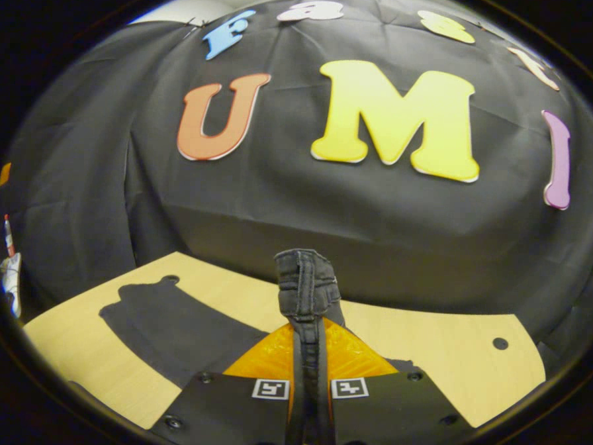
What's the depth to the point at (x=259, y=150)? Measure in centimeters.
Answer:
49.3 cm
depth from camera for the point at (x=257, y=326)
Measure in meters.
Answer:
0.386 m
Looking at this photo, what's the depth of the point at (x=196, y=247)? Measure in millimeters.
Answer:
625 mm
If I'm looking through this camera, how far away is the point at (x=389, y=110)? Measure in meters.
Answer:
0.376 m
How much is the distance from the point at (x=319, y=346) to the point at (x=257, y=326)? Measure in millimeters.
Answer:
348 mm
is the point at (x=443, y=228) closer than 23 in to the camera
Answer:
yes
